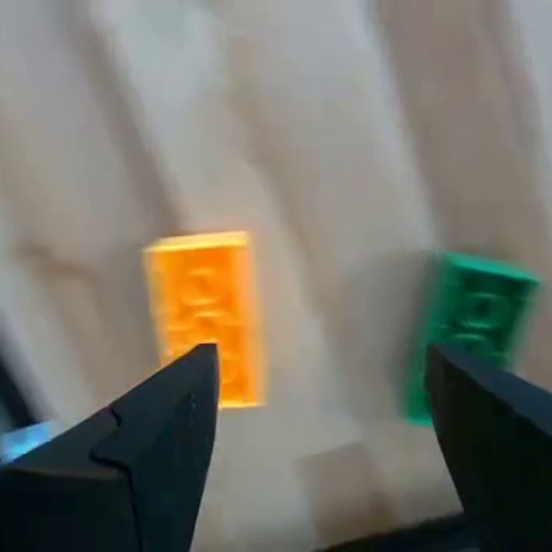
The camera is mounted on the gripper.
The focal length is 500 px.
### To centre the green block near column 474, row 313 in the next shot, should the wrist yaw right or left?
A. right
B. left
A

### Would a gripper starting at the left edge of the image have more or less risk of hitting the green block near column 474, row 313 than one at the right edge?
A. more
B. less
B

